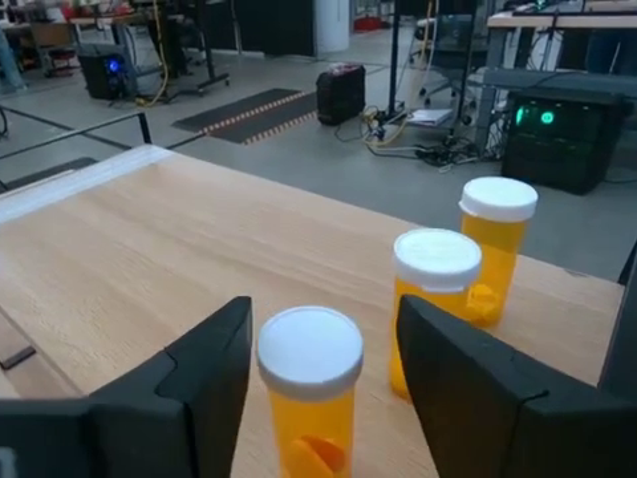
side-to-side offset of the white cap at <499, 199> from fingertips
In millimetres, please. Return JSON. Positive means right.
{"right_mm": 71}

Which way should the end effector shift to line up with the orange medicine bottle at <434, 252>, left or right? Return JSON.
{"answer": "right"}

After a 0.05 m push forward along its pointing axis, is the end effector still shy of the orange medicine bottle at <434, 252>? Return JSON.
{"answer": false}

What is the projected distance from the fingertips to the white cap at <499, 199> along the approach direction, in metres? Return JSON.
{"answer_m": 0.063}

